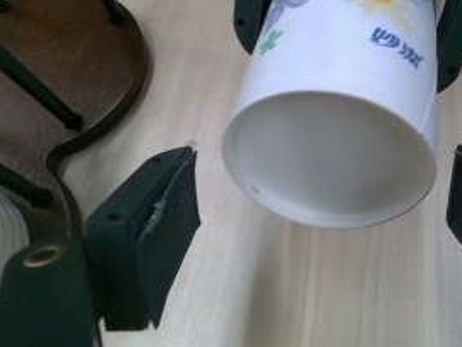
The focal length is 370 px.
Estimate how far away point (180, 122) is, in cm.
18.7
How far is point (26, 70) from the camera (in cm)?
13.7
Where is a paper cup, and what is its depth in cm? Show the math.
Pixel: (329, 144)
Edges: (244, 81), (434, 84)
Span in pixels = sqrt((434 - 244)^2 + (84 - 81)^2) = 190 px
Physical span: about 4.8 cm
Distance from the camera = focal length * physical span / span in pixels = 370 * 4.8 / 190 = 9.3 cm
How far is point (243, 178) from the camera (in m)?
0.106
